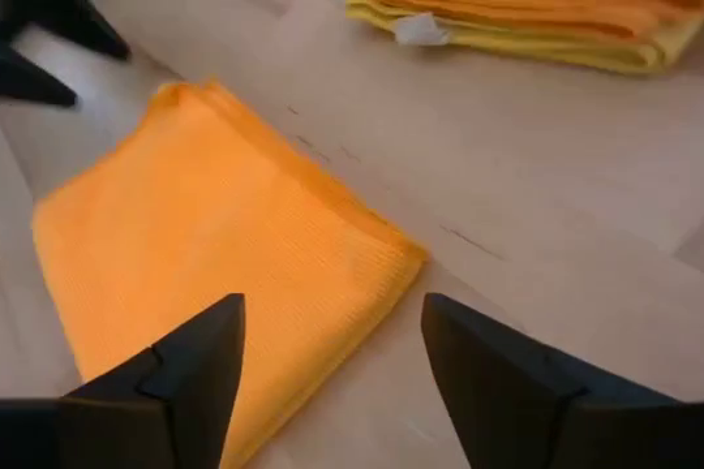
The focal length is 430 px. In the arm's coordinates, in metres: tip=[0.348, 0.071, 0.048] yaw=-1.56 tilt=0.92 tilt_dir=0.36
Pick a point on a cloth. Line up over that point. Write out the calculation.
Cloth: at (644, 56)
Spot straight below the gripper: (396, 353)
Error right in the image ≈ 0.103 m
Error up in the image ≈ 0.093 m
Image right, in the arm's axes = (cos(yaw), sin(yaw)) = (cos(-1.56), sin(-1.56)) = (0.011, -1.000)
Image up, in the arm's axes = (-sin(yaw), cos(yaw)) = (1.000, 0.011)
Move = error right * image right + error up * image up = 0.103 * (0.011, -1.000) + 0.093 * (1.000, 0.011) = (0.094, -0.102) m
Target = tip + move = (0.348, 0.071) + (0.094, -0.102) = (0.442, -0.031) m
Distance to move = sqrt(0.094^2 + (-0.102)^2) = 0.139 m
Lined up to begin with (within 0.02 m)? 0.139 >= 0.02, so no
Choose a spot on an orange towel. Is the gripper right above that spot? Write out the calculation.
Orange towel: at (204, 215)
Spot straight below the gripper: (396, 353)
Error right in the image ≈ -0.086 m
Error up in the image ≈ 0.073 m
Image right, in the arm's axes = (cos(yaw), sin(yaw)) = (cos(-1.56), sin(-1.56)) = (0.011, -1.000)
Image up, in the arm's axes = (-sin(yaw), cos(yaw)) = (1.000, 0.011)
Move = error right * image right + error up * image up = -0.086 * (0.011, -1.000) + 0.073 * (1.000, 0.011) = (0.072, 0.087) m
Target = tip + move = (0.348, 0.071) + (0.072, 0.087) = (0.420, 0.158) m
Distance to move = sqrt(0.072^2 + 0.087^2) = 0.113 m
Lined up (within 0.02 m)? 0.113 >= 0.02, so no
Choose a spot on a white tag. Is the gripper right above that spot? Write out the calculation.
White tag: at (417, 31)
Spot straight below the gripper: (396, 353)
Error right in the image ≈ 0.030 m
Error up in the image ≈ 0.141 m
Image right, in the arm's axes = (cos(yaw), sin(yaw)) = (cos(-1.56), sin(-1.56)) = (0.011, -1.000)
Image up, in the arm's axes = (-sin(yaw), cos(yaw)) = (1.000, 0.011)
Move = error right * image right + error up * image up = 0.030 * (0.011, -1.000) + 0.141 * (1.000, 0.011) = (0.141, -0.028) m
Target = tip + move = (0.348, 0.071) + (0.141, -0.028) = (0.489, 0.043) m
Distance to move = sqrt(0.141^2 + (-0.028)^2) = 0.144 m
Lined up (within 0.02 m)? 0.144 >= 0.02, so no
